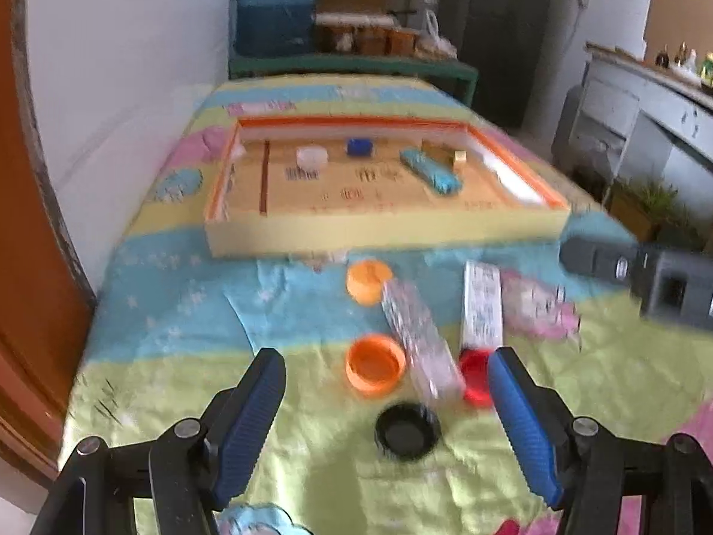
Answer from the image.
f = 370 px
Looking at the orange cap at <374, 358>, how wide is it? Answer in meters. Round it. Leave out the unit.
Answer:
0.03
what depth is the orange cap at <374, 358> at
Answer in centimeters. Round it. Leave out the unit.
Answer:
19
